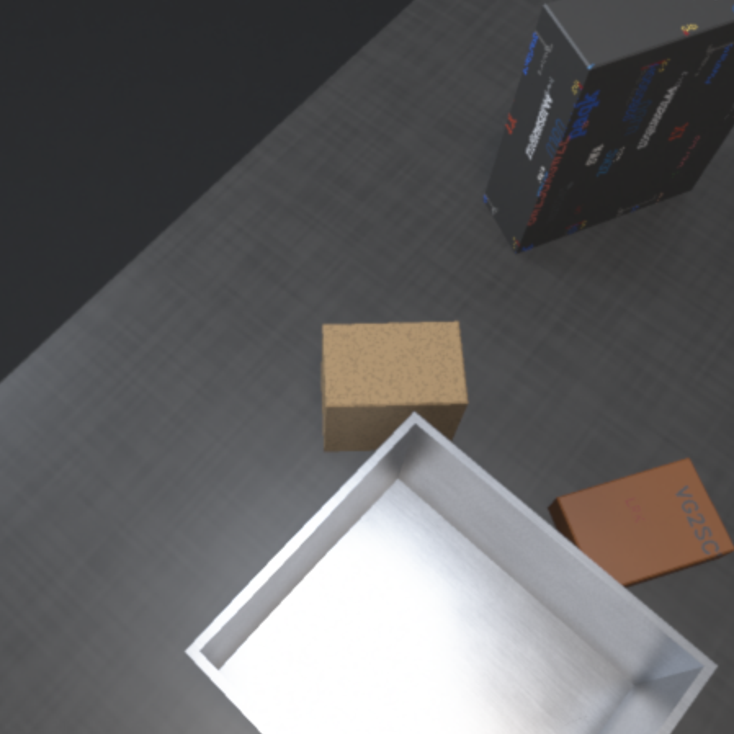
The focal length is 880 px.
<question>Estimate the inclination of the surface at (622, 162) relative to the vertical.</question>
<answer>Approximately 0°.</answer>
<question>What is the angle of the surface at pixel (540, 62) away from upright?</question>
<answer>Approximately 0°.</answer>
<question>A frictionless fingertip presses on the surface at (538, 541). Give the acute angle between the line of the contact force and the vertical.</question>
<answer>Approximately 90°.</answer>
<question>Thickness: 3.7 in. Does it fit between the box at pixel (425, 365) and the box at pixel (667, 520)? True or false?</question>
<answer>False.</answer>
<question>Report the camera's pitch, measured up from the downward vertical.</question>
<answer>Approximately 25°.</answer>
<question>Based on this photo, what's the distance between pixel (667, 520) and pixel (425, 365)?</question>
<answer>Approximately 5.3 in.</answer>
